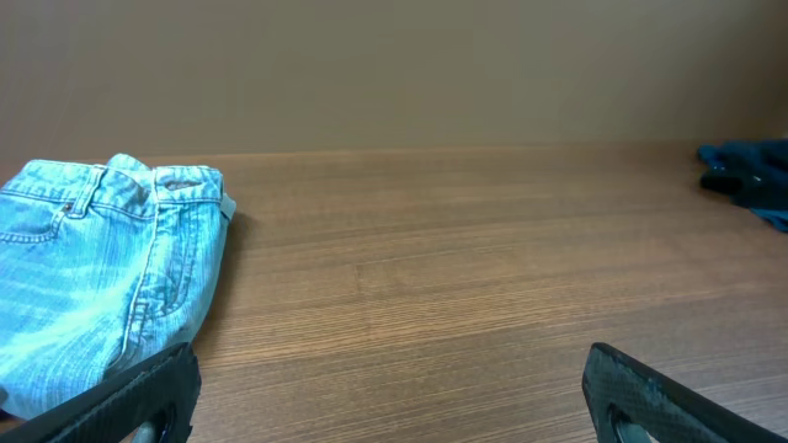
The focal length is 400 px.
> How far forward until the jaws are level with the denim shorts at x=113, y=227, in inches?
9.0 inches
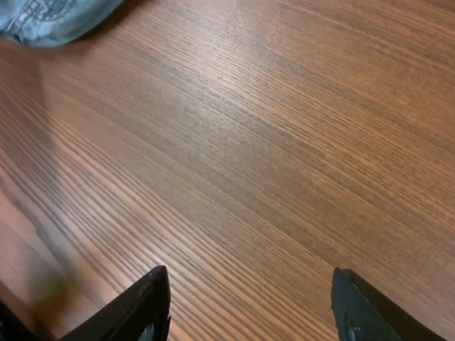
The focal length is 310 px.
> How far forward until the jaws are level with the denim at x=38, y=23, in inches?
11.8 inches
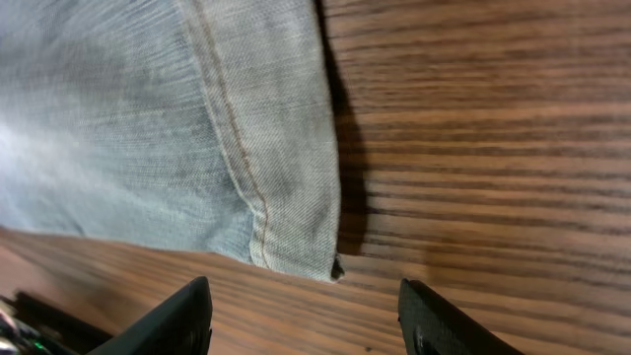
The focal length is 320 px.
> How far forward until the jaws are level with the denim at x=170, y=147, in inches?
1.3 inches
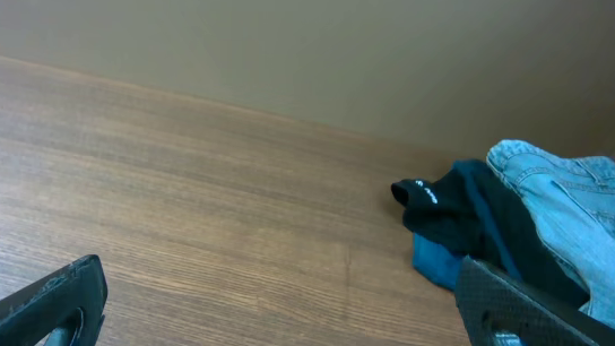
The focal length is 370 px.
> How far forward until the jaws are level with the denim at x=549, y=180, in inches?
10.5 inches
